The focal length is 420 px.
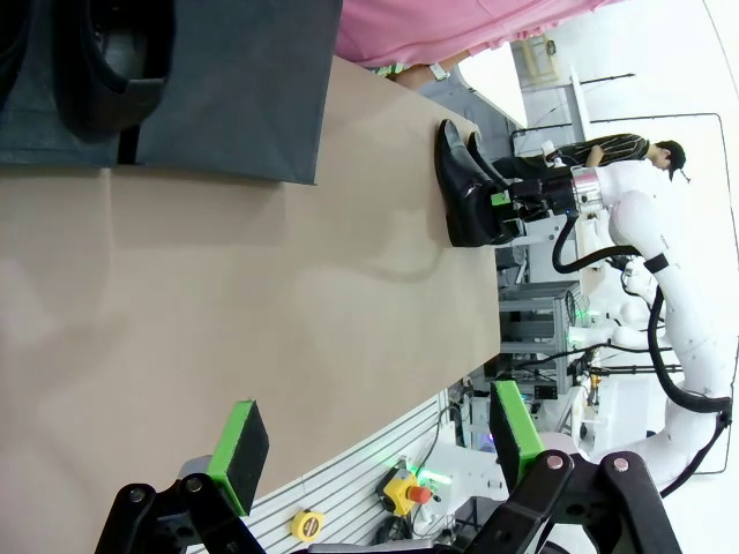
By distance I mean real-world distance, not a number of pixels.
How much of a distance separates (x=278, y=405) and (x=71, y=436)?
9.93 inches

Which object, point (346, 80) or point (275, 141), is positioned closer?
point (275, 141)

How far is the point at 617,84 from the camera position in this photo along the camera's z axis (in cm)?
306.9

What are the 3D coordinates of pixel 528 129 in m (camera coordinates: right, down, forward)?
(1.607, -1.553, 3.853)

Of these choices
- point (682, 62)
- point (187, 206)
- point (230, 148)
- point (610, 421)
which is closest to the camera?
point (230, 148)

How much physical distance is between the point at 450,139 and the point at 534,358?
2.178 metres

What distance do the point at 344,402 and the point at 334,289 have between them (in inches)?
6.38

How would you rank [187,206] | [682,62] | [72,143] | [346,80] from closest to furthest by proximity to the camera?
[72,143] → [187,206] → [346,80] → [682,62]

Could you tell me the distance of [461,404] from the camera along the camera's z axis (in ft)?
9.182

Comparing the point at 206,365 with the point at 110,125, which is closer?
the point at 110,125

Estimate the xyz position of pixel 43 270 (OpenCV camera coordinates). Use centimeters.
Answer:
(-27.9, -1.1, 28.5)

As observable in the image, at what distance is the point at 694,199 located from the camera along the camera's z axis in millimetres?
2759

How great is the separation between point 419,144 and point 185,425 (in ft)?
2.084

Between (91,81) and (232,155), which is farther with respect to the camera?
(232,155)

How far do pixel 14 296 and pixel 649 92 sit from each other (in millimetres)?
4197

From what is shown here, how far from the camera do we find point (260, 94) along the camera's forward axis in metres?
0.381

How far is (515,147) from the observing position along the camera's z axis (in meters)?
3.956

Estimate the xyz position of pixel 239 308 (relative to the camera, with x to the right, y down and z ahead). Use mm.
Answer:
(-144, 28, 453)

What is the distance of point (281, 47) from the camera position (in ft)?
1.261

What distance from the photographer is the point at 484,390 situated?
9.309 feet

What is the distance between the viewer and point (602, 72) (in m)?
3.143

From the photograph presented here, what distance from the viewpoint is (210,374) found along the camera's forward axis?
16.45 inches

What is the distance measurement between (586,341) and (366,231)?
2.319 metres
